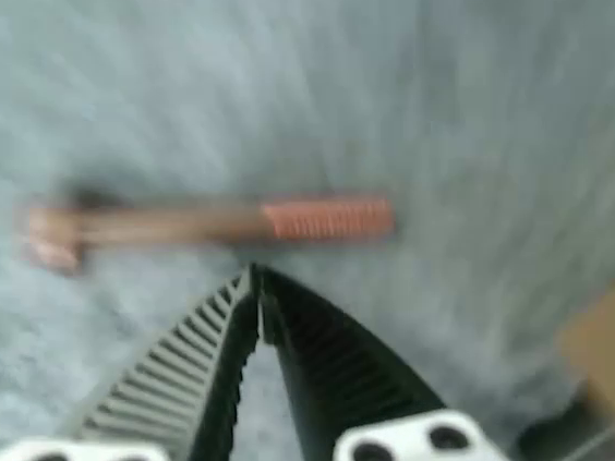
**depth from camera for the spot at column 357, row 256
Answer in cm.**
It's about 13.1 centimeters away.

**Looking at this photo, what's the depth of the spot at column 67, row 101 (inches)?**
That's 4.7 inches.

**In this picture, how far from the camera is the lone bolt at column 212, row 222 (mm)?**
123 millimeters, roughly.

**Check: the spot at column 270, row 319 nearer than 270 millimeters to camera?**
yes

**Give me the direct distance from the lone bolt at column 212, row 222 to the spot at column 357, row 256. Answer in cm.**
Around 3.9 centimeters.

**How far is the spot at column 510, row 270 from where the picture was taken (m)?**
That's 0.131 meters.

